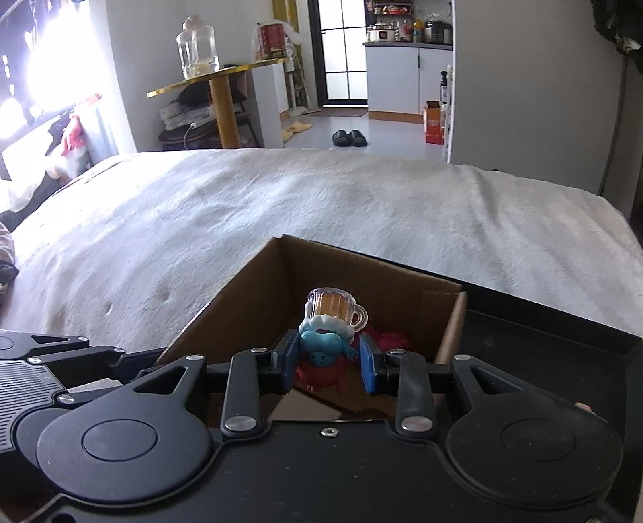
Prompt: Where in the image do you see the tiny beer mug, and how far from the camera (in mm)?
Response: (336, 308), 137 mm

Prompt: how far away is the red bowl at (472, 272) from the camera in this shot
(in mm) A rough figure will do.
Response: not in frame

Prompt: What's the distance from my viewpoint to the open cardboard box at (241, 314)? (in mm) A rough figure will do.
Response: 204

